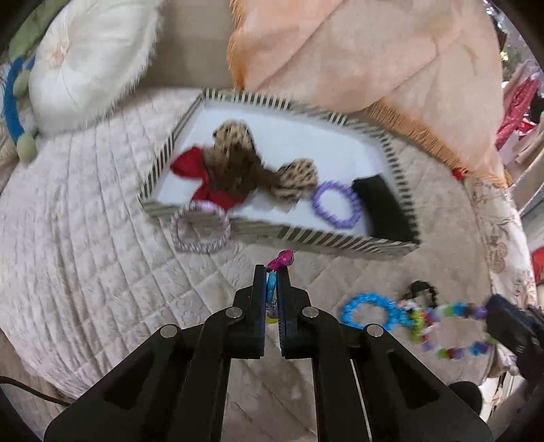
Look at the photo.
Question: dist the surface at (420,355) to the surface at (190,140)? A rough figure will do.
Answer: Approx. 17 inches.

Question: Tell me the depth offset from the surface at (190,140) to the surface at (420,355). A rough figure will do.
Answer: Approx. -4 inches.

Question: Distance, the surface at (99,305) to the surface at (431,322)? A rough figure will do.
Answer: Approx. 15 inches.

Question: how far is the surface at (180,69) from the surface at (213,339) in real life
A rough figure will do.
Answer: Approx. 20 inches.

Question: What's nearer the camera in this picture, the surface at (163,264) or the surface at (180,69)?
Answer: The surface at (163,264).

